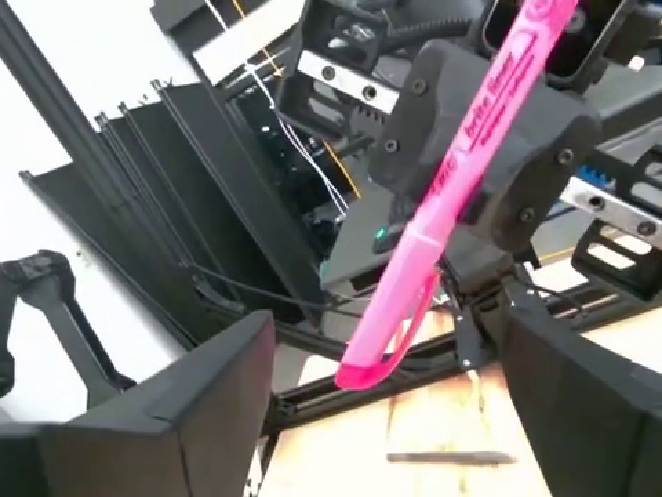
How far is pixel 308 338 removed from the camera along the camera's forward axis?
598 millimetres

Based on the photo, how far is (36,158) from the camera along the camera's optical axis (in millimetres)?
2701

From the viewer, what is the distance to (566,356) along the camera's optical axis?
0.245 feet

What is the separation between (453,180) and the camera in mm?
107

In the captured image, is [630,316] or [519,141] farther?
[630,316]

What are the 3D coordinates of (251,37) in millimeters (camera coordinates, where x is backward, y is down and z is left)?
(-3232, -1525, 574)

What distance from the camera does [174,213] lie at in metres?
2.630

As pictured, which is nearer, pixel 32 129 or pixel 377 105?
pixel 377 105

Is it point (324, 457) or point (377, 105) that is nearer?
point (377, 105)

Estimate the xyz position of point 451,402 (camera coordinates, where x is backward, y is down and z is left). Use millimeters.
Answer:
(-541, 188, -148)

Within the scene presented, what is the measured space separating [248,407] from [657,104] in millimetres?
932

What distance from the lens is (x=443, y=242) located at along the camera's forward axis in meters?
0.115

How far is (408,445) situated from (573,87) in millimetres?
448

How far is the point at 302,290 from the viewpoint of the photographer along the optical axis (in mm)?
2866

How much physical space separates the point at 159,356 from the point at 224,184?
1.268 m

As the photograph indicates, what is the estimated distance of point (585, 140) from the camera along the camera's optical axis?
0.503 ft

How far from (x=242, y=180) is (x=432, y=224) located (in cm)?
275.7

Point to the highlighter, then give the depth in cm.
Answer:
(451, 193), 10.8 cm
